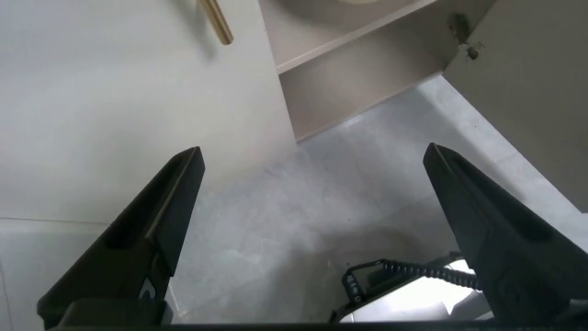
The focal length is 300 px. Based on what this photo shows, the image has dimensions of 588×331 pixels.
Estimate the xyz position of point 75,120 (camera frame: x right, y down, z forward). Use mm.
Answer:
(-204, -45, 281)

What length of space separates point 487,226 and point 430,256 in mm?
675

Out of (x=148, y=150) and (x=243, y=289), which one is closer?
(x=148, y=150)

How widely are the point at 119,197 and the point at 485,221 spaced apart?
0.52 m

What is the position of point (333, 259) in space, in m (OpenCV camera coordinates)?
(0.097, 0.211, 0.695)

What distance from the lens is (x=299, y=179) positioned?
73.8cm

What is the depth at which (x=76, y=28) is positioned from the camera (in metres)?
0.20

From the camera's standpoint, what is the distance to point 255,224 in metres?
0.72

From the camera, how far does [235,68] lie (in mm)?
321

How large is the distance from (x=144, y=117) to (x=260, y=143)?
0.26 metres

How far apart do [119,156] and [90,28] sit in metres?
0.20

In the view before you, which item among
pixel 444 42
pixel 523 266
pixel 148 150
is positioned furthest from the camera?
pixel 444 42

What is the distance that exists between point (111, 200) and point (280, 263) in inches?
15.06

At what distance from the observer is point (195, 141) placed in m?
0.43

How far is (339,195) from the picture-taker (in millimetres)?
726

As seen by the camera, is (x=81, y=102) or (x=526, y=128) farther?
(x=526, y=128)

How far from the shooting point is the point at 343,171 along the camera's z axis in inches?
28.94

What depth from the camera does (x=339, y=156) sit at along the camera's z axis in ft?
2.43

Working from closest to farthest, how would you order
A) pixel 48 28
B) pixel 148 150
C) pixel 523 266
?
pixel 523 266, pixel 48 28, pixel 148 150

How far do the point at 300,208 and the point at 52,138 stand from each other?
1.704 ft

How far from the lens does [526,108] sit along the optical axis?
0.50 meters

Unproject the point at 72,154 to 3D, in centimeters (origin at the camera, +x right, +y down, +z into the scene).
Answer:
(-23.9, -1.6, 32.4)

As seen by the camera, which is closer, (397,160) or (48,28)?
(48,28)
